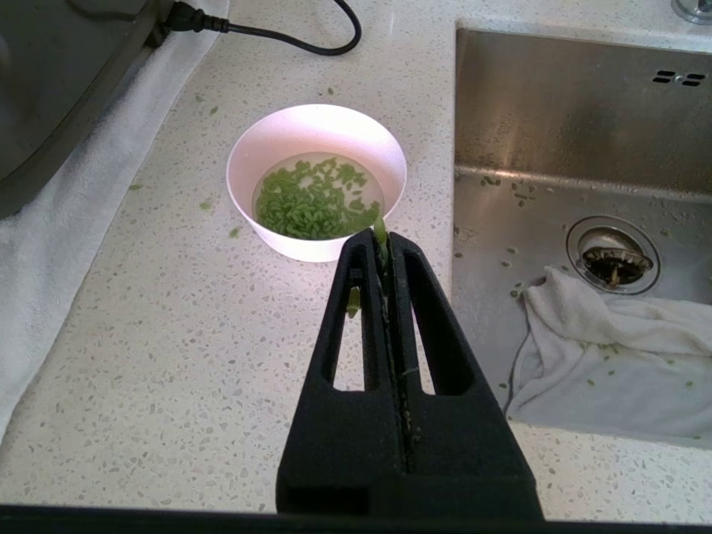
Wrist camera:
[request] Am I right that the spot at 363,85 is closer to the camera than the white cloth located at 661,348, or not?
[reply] Yes
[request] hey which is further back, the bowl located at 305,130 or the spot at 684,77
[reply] spot at 684,77
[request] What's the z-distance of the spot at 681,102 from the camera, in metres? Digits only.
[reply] 0.548
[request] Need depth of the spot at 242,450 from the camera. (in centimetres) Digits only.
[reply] 27.8
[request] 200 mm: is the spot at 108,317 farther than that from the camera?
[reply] Yes
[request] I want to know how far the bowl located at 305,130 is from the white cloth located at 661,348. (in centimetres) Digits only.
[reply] 46.9
